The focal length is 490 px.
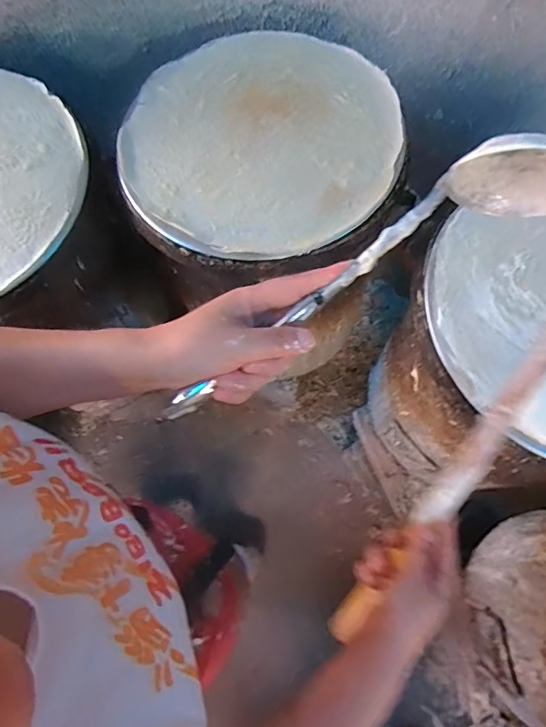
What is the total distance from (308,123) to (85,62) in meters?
0.481

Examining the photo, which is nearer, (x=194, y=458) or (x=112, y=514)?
(x=112, y=514)

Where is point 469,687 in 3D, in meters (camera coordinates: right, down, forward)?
(0.353, 0.580, 0.920)

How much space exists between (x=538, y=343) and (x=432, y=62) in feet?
1.817

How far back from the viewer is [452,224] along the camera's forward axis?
1.973 ft

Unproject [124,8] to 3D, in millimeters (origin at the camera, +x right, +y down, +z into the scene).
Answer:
(-236, -567, 751)

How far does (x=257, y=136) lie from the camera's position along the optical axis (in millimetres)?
632

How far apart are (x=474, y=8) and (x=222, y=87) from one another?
40.6 cm

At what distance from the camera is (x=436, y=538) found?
1.596 ft

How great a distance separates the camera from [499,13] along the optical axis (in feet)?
2.359

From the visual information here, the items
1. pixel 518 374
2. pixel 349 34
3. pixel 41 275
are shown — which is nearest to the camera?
pixel 518 374

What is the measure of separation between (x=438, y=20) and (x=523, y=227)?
0.406 metres

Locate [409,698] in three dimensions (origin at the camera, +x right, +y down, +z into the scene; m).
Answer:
(0.320, 0.790, 1.207)

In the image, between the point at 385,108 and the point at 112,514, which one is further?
the point at 385,108

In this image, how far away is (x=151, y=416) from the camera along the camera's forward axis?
56.26 inches

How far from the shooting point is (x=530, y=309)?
0.566 meters

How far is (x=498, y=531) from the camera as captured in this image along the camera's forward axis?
95.1cm

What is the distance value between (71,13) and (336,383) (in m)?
1.051

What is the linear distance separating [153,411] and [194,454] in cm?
18.0

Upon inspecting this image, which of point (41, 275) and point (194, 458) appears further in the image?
point (194, 458)

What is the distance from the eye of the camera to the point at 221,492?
142.5cm

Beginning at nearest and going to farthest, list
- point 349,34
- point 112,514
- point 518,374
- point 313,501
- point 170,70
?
1. point 112,514
2. point 518,374
3. point 170,70
4. point 349,34
5. point 313,501

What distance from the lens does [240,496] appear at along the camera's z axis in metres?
1.413
